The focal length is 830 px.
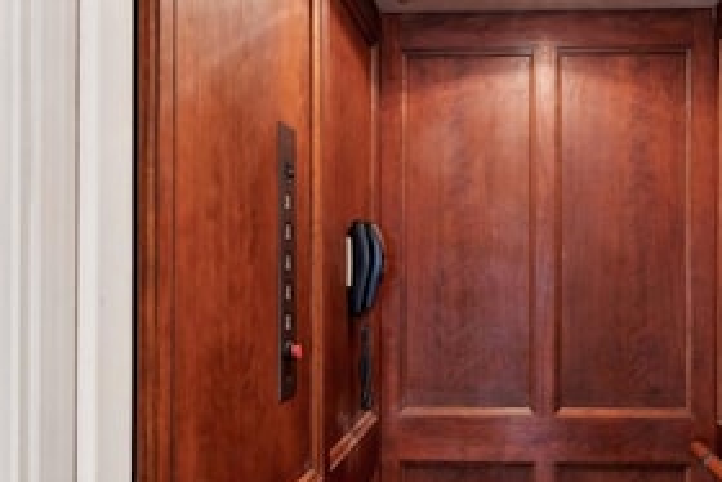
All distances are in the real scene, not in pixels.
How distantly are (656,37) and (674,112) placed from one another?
24 centimetres

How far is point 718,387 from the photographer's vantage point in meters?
2.45

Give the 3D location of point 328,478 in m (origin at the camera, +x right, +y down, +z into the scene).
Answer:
(-0.07, 0.55, 1.91)

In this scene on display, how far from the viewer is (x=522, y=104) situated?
106 inches

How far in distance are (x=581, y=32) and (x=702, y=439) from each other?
4.46ft

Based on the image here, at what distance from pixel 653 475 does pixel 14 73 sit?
2.35m

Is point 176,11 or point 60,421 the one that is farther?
point 176,11

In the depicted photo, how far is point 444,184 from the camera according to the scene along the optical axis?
272cm

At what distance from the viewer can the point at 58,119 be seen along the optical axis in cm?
77

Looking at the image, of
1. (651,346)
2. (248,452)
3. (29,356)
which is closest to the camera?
(29,356)

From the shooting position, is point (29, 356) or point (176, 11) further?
point (176, 11)

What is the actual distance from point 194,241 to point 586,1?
1.85 metres

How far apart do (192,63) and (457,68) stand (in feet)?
5.56

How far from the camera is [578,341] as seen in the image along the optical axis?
2.62 metres

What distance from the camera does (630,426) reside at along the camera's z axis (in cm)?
255

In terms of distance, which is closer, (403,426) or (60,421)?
(60,421)

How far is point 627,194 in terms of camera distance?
260cm

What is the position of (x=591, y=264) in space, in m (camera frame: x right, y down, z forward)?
(0.75, 0.08, 2.61)

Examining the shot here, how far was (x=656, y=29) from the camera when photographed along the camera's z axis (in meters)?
2.60

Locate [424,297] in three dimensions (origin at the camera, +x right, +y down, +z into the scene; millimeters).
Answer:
(215, 188, 2711)

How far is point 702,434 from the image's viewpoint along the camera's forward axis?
2.47m

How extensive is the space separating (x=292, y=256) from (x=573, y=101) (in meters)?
1.36

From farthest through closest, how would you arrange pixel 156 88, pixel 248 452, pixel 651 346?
pixel 651 346 > pixel 248 452 > pixel 156 88
